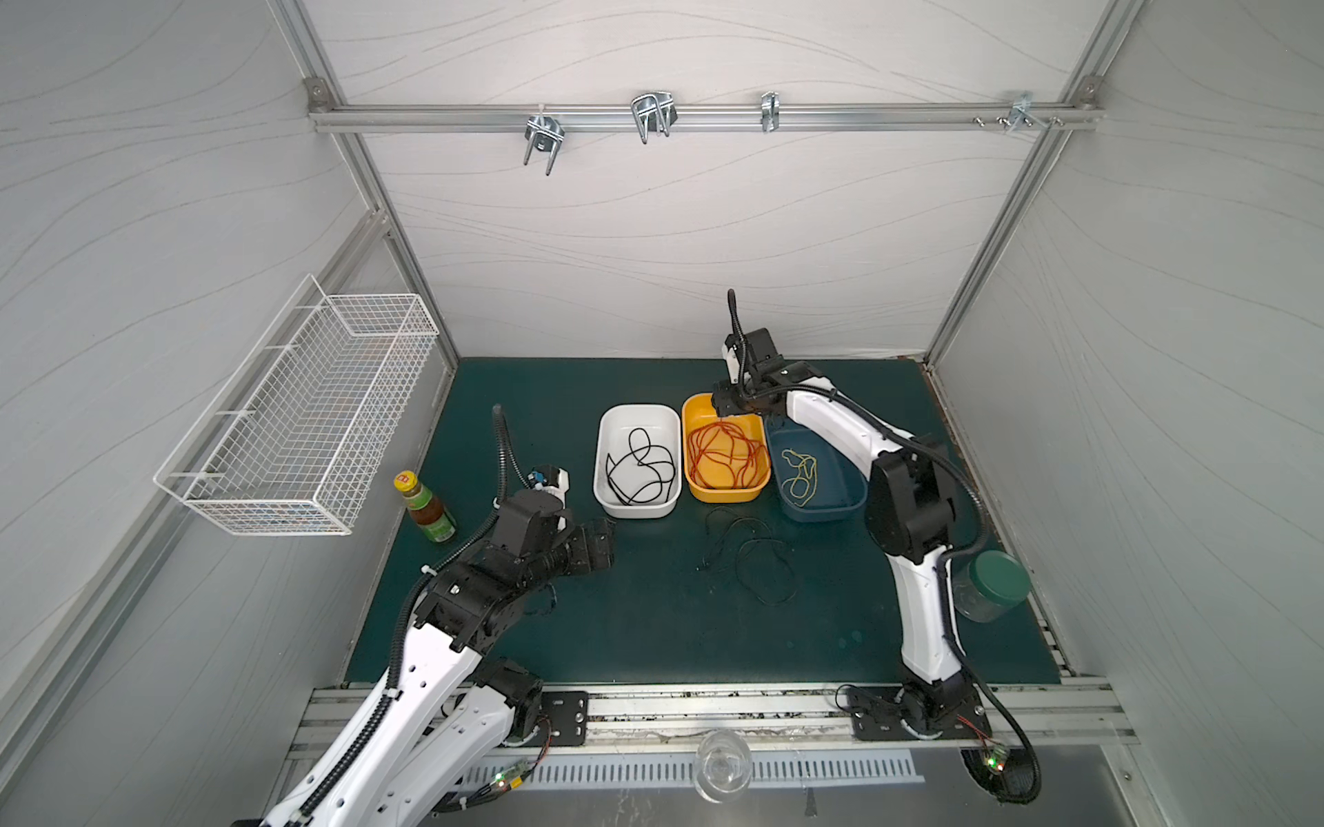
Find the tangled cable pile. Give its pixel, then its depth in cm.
(745, 544), 91.9 cm
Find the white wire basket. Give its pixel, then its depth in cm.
(285, 433), 68.6 cm
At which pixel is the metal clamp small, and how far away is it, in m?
(769, 113), 0.800 m
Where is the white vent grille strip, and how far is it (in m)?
(654, 770), 0.711 m
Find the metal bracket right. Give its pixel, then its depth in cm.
(1021, 110), 78.1 cm
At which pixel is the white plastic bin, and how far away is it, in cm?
(638, 465), 102.0 cm
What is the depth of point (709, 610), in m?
0.862
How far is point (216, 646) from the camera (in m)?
0.610
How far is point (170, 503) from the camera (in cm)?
53.6
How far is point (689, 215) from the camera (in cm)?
97.4
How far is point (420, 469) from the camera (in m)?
1.025
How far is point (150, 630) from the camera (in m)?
0.540
